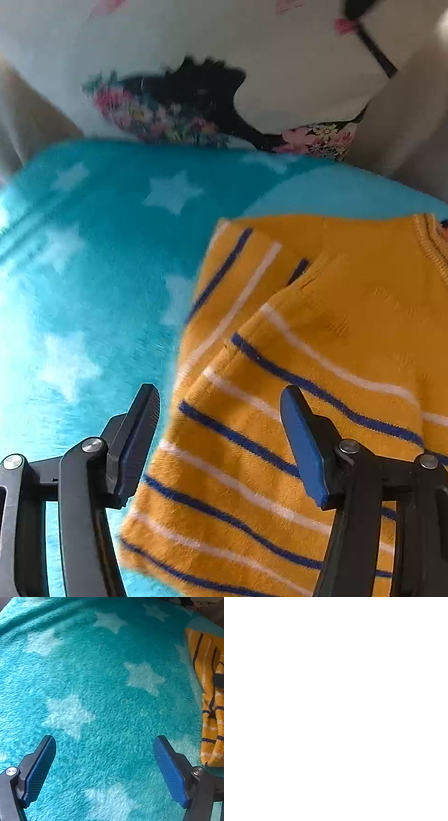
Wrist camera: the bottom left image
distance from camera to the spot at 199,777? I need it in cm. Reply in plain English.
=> From the lens, the spot at 199,777 is about 7.1 centimeters away.
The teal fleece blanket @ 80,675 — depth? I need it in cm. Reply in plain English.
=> Measured from the camera, the teal fleece blanket @ 80,675 is 19.9 centimeters away.
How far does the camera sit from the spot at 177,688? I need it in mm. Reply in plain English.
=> The camera sees the spot at 177,688 at a depth of 223 millimeters.
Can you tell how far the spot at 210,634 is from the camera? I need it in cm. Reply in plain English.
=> Seen from the camera, the spot at 210,634 lies at a depth of 28.5 centimeters.
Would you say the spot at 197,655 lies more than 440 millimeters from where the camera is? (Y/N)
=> N
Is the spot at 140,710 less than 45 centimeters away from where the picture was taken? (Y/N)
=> Y
